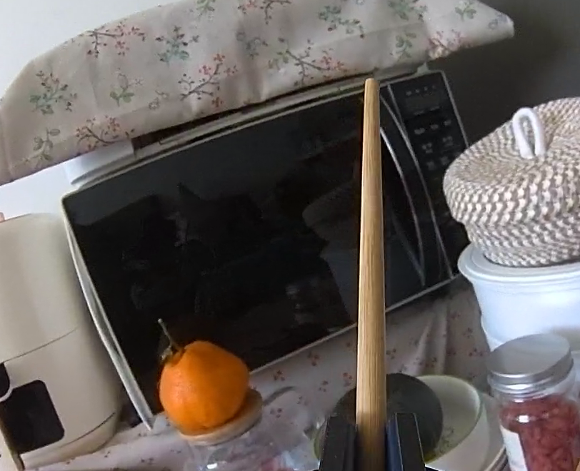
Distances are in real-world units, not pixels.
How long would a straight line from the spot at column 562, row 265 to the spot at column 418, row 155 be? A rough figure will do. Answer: 263 mm.
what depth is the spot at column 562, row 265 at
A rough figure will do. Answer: 356 mm.
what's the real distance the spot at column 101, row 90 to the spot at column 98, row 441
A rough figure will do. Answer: 397 mm.
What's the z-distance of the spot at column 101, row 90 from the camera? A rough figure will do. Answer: 478 mm.
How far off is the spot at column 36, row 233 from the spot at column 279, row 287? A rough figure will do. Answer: 303 mm.
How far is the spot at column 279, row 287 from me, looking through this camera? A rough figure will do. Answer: 562 mm.
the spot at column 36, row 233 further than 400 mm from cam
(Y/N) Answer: Y.
